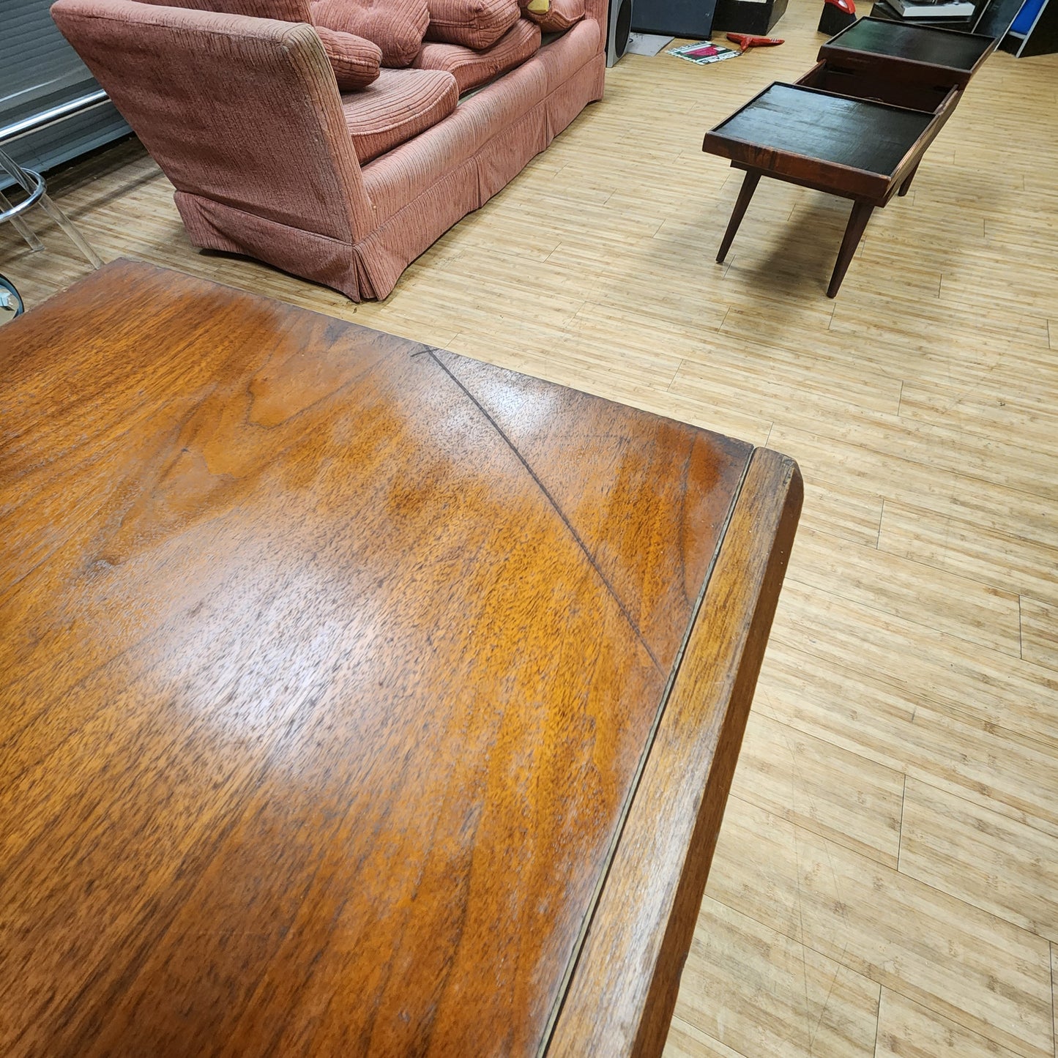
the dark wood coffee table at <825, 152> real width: 0.58 m.
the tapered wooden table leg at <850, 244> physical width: 0.04 m.
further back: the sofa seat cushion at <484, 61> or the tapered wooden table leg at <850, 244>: The sofa seat cushion.
